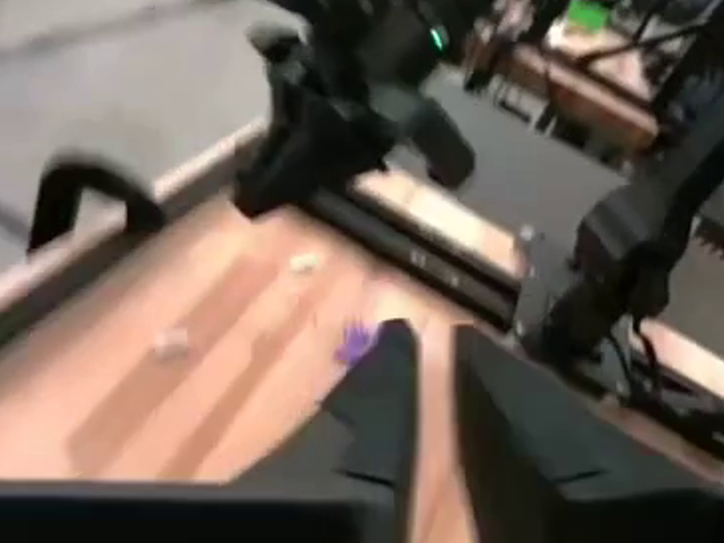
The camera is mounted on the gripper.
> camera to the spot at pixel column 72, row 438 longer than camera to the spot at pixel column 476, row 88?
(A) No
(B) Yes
A
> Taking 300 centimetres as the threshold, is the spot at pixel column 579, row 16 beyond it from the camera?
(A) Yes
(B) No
B
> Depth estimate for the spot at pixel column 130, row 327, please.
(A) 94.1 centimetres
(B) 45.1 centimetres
B
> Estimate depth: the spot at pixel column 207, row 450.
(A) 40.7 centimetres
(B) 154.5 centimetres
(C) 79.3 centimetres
A
